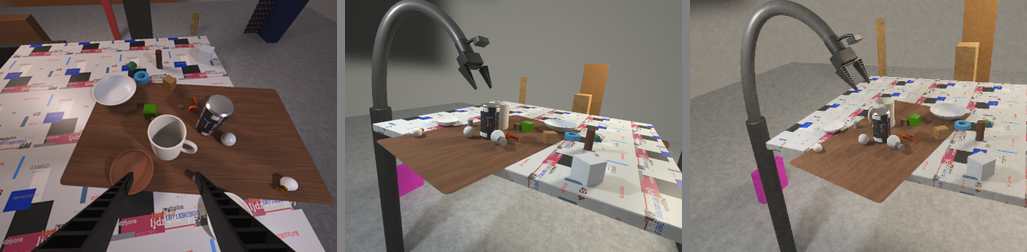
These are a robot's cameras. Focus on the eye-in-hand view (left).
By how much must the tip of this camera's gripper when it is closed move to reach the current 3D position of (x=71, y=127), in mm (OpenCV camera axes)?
(-308, -66, 210)

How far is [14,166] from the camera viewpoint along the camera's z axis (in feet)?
1.036

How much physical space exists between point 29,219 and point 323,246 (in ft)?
6.032

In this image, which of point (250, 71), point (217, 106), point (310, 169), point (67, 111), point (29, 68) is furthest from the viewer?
point (250, 71)

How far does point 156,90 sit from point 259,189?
44.5cm

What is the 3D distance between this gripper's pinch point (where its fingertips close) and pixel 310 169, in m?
0.433

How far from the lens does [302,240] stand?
25.1 centimetres

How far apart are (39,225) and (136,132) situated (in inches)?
11.76

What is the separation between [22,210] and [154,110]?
39.9cm

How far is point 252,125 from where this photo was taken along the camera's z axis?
38.5 centimetres

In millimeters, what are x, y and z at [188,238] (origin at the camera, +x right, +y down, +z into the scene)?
(44, 245, 250)

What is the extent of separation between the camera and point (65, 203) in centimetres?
27.8

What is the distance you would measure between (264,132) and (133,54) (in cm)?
64.7

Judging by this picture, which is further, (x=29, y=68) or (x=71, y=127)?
(x=29, y=68)

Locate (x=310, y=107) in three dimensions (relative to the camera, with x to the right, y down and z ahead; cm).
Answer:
(194.9, -25.7, 158.4)

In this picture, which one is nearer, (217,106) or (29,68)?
(217,106)

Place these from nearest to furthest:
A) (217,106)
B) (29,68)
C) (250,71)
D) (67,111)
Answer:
(217,106), (67,111), (29,68), (250,71)

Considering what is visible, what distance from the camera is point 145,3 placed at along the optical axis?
1139 millimetres

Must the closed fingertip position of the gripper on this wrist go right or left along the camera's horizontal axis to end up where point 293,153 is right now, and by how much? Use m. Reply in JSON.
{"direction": "right", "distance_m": 0.379}

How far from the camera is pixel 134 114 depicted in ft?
1.321

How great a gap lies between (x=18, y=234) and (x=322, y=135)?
2.448m

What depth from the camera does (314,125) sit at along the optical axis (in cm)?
144.8

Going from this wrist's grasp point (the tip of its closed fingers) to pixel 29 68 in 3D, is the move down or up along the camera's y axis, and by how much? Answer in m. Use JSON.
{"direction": "up", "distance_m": 0.328}

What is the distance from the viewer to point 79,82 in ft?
1.559

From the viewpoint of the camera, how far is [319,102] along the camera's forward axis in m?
1.622

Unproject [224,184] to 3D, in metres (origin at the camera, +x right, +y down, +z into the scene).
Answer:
(0.148, 0.153, 0.301)

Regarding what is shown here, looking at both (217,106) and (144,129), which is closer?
(217,106)
